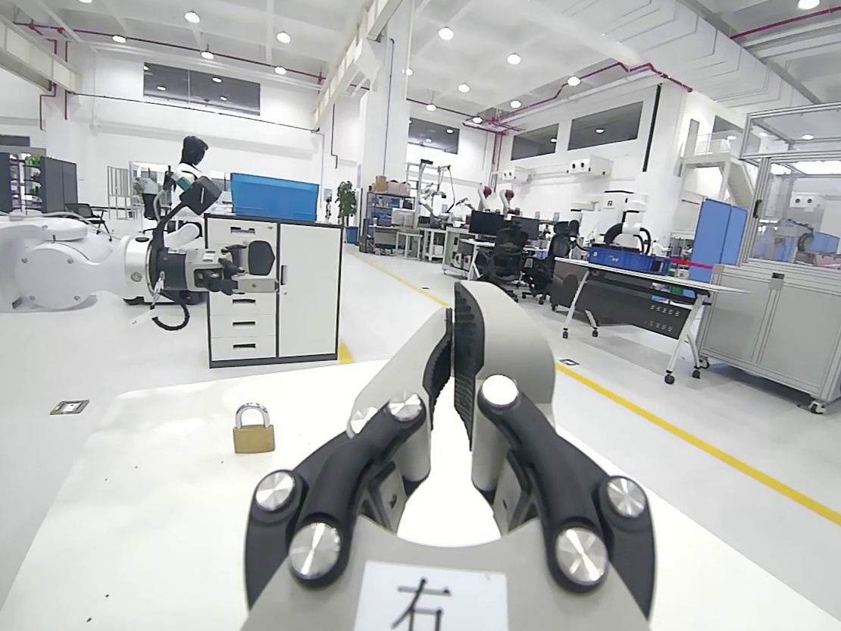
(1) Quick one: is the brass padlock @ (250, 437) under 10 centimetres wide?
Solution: Yes
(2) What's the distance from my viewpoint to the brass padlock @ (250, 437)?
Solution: 435 millimetres
